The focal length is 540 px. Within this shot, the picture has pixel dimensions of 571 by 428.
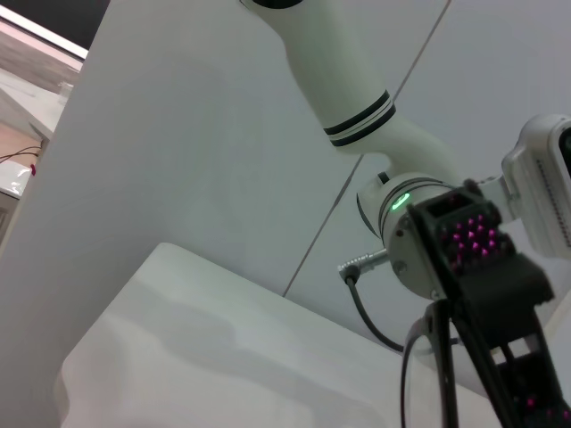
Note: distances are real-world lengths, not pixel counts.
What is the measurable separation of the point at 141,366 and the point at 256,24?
47.3cm

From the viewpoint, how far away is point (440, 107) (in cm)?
76.0

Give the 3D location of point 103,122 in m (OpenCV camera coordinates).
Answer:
(-0.255, -0.127, 0.740)

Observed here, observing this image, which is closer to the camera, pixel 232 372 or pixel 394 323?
pixel 232 372

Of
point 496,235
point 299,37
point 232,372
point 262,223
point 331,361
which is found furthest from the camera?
point 262,223

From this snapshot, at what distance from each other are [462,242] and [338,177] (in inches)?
17.35

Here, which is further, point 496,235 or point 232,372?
point 232,372

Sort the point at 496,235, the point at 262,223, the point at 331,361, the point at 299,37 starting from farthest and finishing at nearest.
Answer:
1. the point at 262,223
2. the point at 331,361
3. the point at 299,37
4. the point at 496,235

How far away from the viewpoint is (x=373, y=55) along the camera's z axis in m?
0.74

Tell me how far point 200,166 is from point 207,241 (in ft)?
0.36

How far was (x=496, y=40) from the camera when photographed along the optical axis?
74.3 cm

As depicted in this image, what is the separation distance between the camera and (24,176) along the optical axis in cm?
223.2

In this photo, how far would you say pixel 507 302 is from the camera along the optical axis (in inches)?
12.48

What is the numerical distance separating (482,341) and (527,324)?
29mm

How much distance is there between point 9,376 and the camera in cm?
80.1

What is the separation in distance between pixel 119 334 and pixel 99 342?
0.03 meters

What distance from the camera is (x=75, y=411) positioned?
372 millimetres

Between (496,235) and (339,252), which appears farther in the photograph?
(339,252)

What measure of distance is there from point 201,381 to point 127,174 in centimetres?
38.0

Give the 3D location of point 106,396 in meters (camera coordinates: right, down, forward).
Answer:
(-0.135, 0.132, 0.398)

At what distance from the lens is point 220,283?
714 mm

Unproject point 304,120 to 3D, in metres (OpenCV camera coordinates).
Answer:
(0.019, -0.133, 0.754)

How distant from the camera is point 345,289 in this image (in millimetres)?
808
